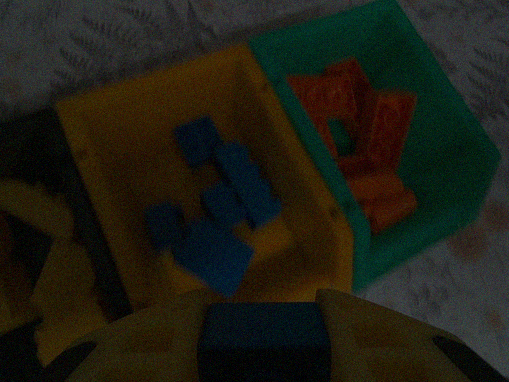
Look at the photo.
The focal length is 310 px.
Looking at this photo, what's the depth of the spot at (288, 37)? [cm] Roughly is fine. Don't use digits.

twenty centimetres

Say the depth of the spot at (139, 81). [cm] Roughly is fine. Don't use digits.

eighteen centimetres

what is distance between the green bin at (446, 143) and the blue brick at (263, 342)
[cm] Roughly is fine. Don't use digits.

twenty-two centimetres

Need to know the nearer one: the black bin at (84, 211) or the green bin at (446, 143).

the black bin

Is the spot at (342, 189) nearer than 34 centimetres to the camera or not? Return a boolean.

true

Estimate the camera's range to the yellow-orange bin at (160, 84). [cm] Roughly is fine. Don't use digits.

eighteen centimetres

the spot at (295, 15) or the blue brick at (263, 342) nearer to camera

the blue brick at (263, 342)

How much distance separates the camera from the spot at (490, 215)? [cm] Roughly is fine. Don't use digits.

twenty-eight centimetres

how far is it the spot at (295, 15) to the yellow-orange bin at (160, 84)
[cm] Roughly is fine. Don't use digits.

nineteen centimetres

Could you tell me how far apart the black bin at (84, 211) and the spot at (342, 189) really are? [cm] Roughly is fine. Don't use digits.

fourteen centimetres

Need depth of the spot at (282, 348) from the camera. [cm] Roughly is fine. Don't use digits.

seven centimetres

